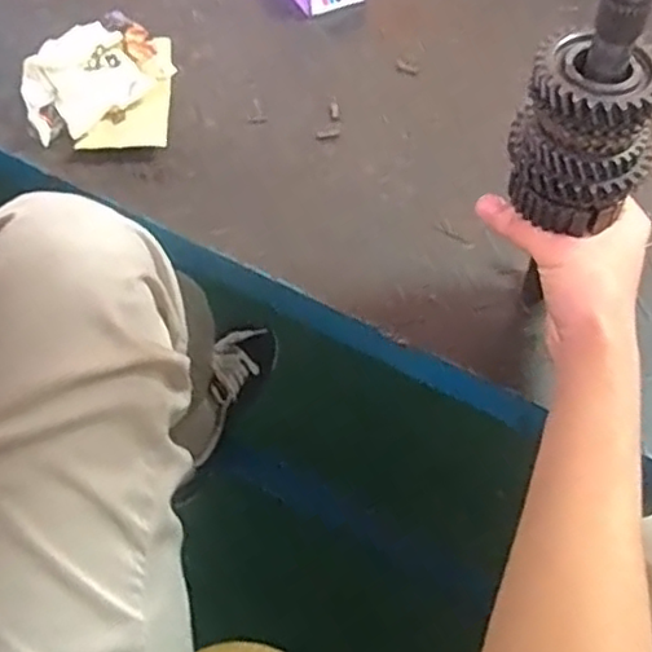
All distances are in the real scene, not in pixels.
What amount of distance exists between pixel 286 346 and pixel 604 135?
0.68m

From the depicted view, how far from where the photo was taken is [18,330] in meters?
0.45

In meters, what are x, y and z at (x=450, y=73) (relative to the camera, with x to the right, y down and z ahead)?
(0.111, -0.224, 0.668)

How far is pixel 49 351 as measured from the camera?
446mm

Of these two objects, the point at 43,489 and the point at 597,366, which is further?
the point at 43,489

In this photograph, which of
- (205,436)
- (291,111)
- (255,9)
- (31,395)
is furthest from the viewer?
(205,436)

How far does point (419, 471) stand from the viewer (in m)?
0.92

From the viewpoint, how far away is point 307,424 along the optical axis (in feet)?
3.22

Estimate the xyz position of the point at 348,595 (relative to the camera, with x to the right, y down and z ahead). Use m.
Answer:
(0.026, 0.299, 0.870)

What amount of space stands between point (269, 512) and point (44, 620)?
51.9cm

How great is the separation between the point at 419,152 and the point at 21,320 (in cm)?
32.7

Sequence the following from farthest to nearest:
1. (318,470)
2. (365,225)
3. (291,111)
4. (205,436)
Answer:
1. (318,470)
2. (205,436)
3. (291,111)
4. (365,225)

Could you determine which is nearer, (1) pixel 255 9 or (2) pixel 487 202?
(2) pixel 487 202

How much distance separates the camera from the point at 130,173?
605 mm

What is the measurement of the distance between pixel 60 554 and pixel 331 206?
0.991ft

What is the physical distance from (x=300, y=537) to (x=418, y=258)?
1.589 feet

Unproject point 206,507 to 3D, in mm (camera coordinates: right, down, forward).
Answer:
(-144, 220, 963)

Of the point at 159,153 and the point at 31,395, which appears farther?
the point at 159,153

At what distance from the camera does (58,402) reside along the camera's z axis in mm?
441

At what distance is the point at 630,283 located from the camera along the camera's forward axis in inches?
16.81

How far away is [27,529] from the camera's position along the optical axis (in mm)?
443

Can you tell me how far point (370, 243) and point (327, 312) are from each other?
0.219 feet

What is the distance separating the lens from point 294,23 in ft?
2.37
